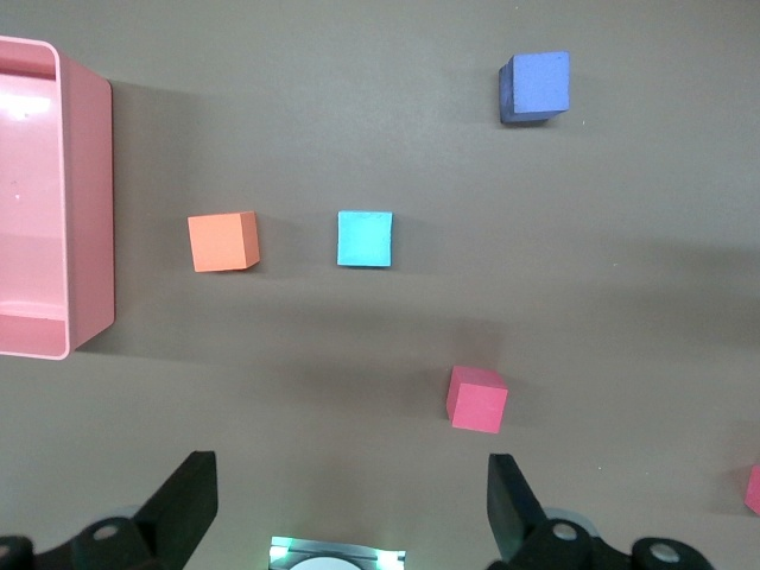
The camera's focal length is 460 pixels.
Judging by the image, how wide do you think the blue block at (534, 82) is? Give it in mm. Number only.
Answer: 73
